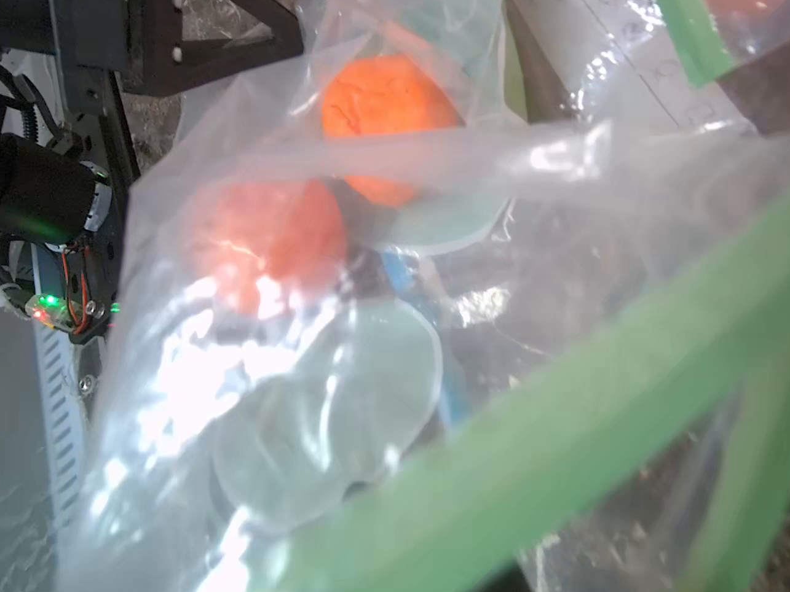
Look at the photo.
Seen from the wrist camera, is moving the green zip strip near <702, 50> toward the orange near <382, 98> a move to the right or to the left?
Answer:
left
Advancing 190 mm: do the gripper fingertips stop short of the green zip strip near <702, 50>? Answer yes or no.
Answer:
No.
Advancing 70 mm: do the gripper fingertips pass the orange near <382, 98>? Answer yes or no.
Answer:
No.
